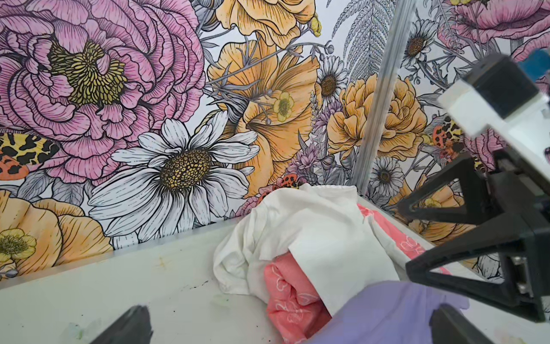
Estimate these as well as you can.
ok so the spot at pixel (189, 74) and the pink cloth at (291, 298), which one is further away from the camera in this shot The spot at pixel (189, 74).
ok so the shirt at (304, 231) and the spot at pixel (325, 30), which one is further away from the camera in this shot The spot at pixel (325, 30).
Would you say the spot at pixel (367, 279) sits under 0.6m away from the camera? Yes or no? Yes.
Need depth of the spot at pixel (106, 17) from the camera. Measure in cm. 43.7cm.
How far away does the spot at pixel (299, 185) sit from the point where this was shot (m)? 0.819m.
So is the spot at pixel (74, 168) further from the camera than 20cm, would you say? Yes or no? Yes.
